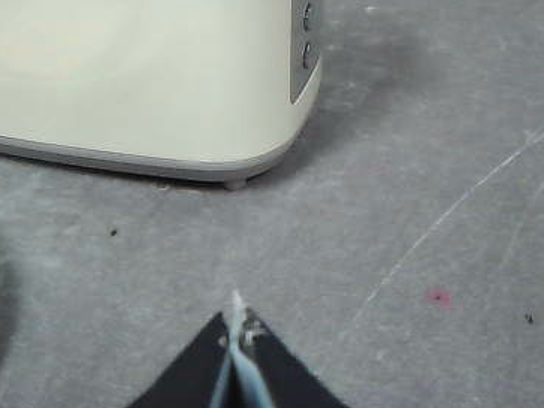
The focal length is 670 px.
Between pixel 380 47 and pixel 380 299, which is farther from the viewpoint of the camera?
pixel 380 47

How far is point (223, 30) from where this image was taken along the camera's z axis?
0.992 feet

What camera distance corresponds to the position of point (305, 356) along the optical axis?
0.275 meters

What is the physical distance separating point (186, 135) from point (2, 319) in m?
0.122

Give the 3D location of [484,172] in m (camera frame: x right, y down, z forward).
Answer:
(0.117, -0.017, 0.380)

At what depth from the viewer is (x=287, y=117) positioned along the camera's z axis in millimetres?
354

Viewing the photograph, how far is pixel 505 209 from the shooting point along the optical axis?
1.160 feet

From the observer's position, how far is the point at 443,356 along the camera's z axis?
0.906ft

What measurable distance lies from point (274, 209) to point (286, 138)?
0.039 meters

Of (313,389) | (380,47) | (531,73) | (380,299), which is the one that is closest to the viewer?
(313,389)

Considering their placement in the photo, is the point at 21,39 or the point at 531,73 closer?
the point at 21,39

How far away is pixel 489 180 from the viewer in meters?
0.375

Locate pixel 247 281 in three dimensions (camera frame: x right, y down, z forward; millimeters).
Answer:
(-11, 36, 308)

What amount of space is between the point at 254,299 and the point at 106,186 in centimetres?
11.9

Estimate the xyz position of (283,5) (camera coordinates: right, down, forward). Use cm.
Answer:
(0.5, -9.2, 31.2)

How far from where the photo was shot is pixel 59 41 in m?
0.318

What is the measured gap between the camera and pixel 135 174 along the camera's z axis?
375mm

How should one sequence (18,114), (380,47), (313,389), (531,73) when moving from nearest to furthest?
(313,389), (18,114), (531,73), (380,47)

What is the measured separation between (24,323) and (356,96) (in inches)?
10.37

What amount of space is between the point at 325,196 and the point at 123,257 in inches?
4.41

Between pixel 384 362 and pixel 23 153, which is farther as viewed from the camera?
pixel 23 153

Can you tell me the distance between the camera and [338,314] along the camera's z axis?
29.4cm

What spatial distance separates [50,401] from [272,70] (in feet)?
0.589
